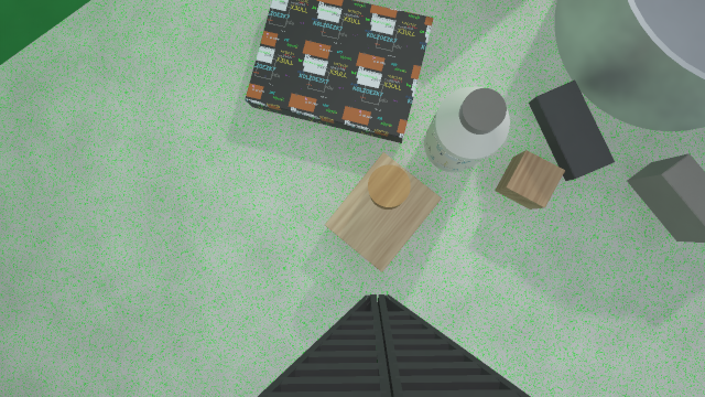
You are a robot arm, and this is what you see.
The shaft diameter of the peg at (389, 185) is 3.4 cm.
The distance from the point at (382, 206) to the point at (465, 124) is 9.2 cm.
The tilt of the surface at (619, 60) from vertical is 0°.
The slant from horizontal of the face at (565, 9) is 90°.
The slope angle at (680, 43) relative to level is 0°.
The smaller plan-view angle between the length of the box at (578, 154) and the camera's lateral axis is 67°.
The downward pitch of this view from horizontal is 85°.
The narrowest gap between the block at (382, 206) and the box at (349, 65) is 1.7 cm.
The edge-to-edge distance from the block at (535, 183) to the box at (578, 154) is 1.2 cm.
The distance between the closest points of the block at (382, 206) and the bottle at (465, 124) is 2.5 cm.
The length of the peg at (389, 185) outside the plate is 5.0 cm.
